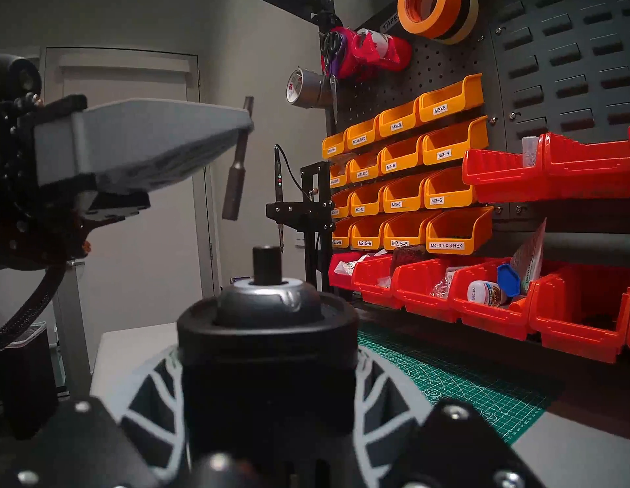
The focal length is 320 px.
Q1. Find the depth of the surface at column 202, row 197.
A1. 224.8 centimeters

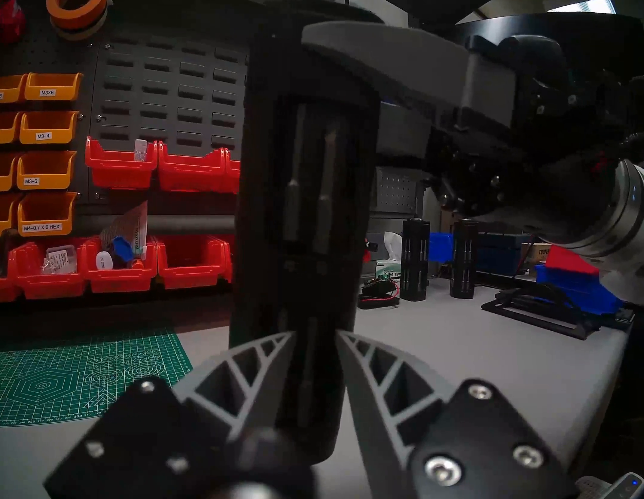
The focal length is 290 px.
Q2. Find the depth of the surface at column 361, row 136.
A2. 12.0 centimeters

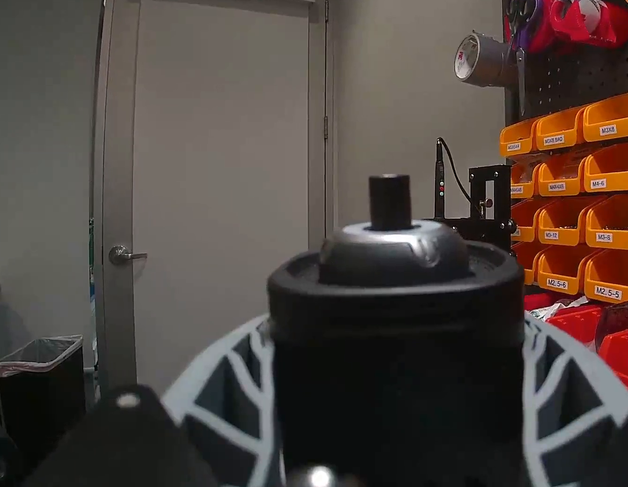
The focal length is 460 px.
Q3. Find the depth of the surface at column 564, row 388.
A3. 8.6 centimeters

